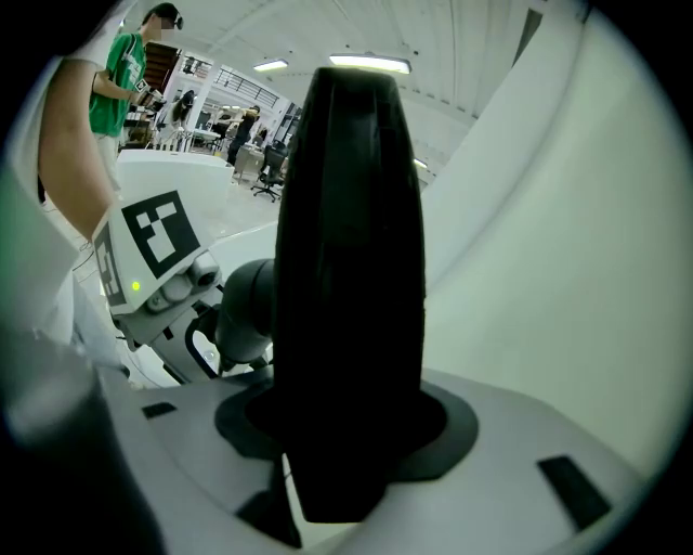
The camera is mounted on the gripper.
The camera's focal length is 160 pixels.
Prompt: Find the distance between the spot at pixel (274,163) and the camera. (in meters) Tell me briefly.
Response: Estimated at 2.55 meters.

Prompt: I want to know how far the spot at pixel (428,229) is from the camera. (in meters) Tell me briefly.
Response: It's about 0.40 meters away.

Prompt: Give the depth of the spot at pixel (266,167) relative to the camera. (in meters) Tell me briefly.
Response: That's 2.71 meters.

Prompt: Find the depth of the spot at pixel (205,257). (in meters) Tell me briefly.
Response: It's about 0.12 meters away.

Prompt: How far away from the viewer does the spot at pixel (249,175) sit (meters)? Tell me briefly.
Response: The depth is 2.88 meters.

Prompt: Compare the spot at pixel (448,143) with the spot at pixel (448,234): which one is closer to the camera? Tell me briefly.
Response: The closer one is the spot at pixel (448,234).

